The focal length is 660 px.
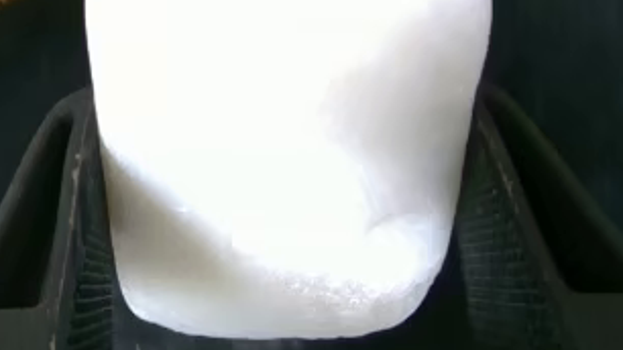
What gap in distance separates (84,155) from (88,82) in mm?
114

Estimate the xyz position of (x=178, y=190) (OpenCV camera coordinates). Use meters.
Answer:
(-0.020, 0.002, 0.098)

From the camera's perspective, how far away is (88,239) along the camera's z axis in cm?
9.0

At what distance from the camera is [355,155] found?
0.326 ft

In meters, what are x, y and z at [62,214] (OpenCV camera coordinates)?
(-0.033, 0.005, 0.083)

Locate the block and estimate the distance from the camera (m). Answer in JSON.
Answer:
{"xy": [281, 106], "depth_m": 0.094}

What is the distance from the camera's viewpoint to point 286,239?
0.10 metres

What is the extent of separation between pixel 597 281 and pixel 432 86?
0.108 ft

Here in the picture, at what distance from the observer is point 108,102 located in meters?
0.09

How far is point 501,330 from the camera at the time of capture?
0.10m

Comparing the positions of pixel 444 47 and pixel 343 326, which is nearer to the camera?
pixel 444 47

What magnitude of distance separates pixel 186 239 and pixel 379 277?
33 millimetres

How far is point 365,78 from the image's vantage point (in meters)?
0.09

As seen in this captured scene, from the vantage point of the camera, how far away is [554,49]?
20.6 cm

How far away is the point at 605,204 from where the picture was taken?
22.2cm

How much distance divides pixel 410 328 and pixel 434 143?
0.452 feet

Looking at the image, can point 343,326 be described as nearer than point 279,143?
No

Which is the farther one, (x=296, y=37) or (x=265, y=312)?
(x=265, y=312)
